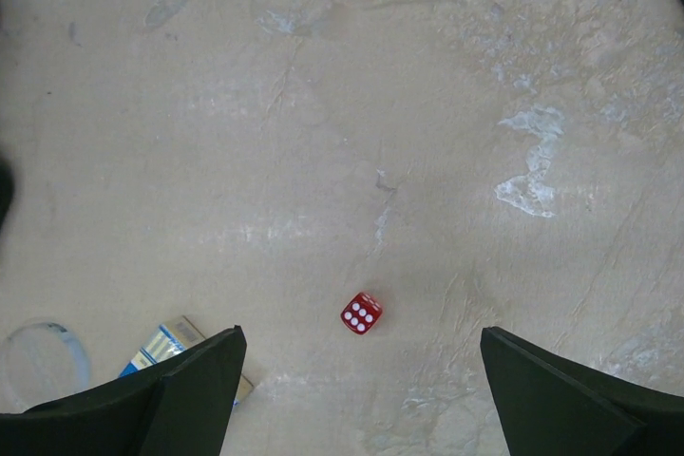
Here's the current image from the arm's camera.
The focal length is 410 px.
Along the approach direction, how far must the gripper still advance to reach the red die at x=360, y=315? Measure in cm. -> I'd say 5 centimetres.
